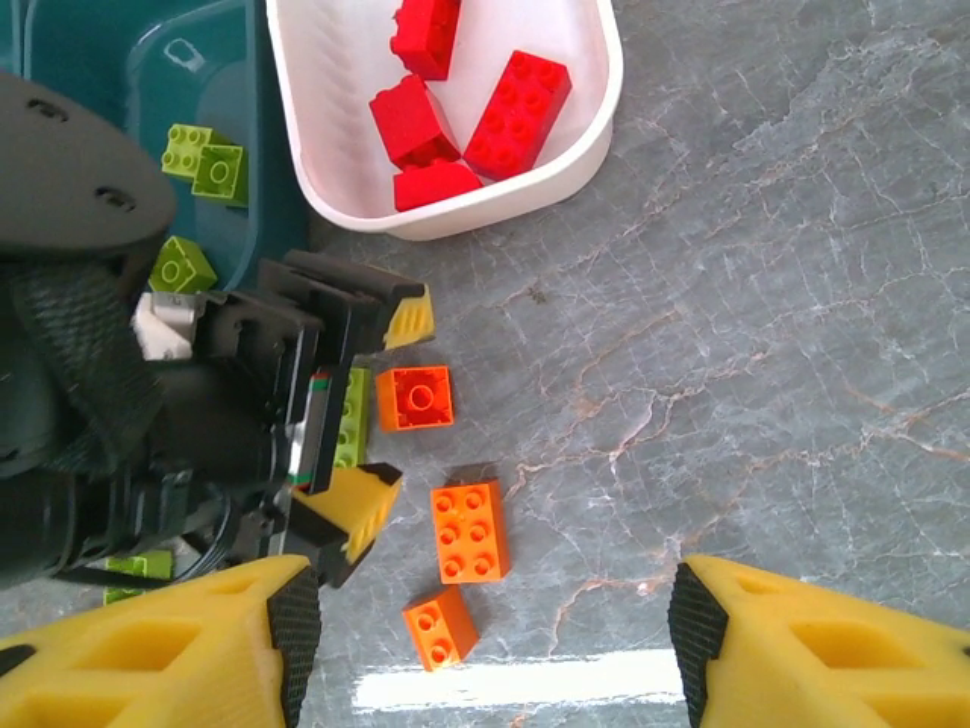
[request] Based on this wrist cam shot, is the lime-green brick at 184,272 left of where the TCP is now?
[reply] yes
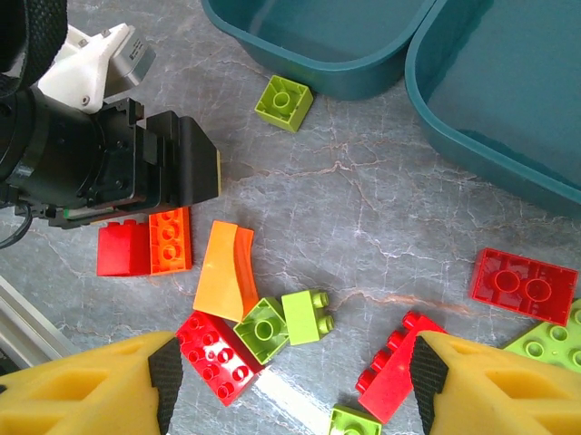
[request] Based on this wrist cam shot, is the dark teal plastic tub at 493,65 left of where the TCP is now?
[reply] no
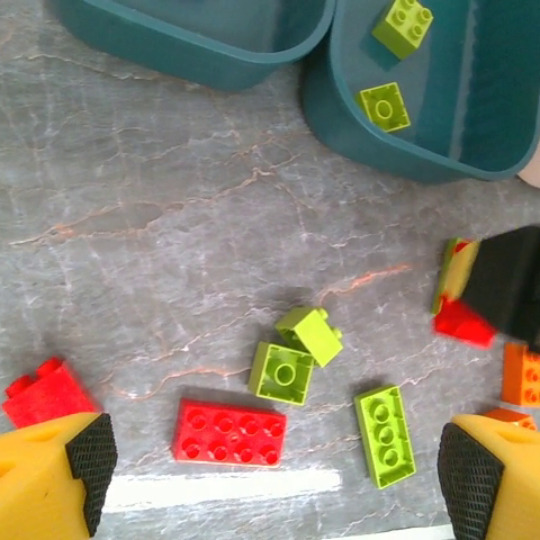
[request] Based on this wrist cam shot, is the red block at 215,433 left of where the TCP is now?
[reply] yes
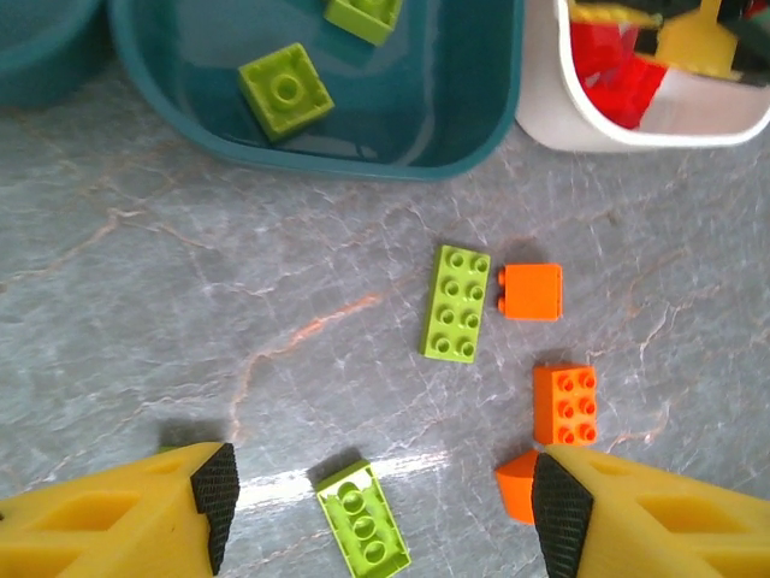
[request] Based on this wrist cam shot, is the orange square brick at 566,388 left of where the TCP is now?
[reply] no
